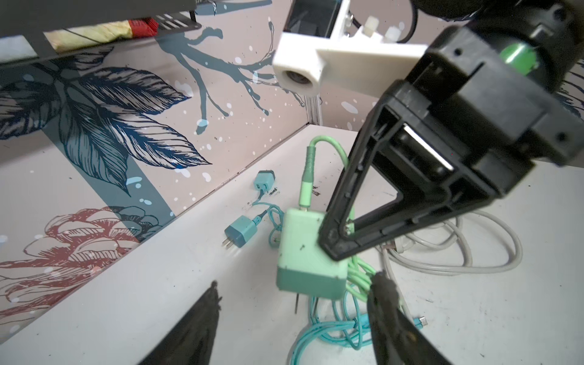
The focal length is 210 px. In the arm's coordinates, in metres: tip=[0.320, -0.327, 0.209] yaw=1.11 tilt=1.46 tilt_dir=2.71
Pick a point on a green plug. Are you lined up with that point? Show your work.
Green plug: pixel (308, 255)
Going straight down, the gripper lands: below the image
Gap right in the image ≈ 0.011 m
Gap up in the image ≈ 0.023 m
Image right, in the arm's axes = (cos(yaw), sin(yaw)) = (cos(1.11), sin(1.11)) = (0.445, 0.896)
Image up, in the arm's axes = (-sin(yaw), cos(yaw)) = (-0.896, 0.445)
Move = gap right × image right + gap up × image up = 0.011 × (0.445, 0.896) + 0.023 × (-0.896, 0.445) = (-0.016, 0.020) m
Goal = tip + move = (0.320, -0.327) + (-0.016, 0.020) = (0.304, -0.307) m
Distance to move = √((-0.016)² + 0.020²) = 0.026 m
Lined up (within 0.02 m)? 0.026 ≥ 0.02, so no
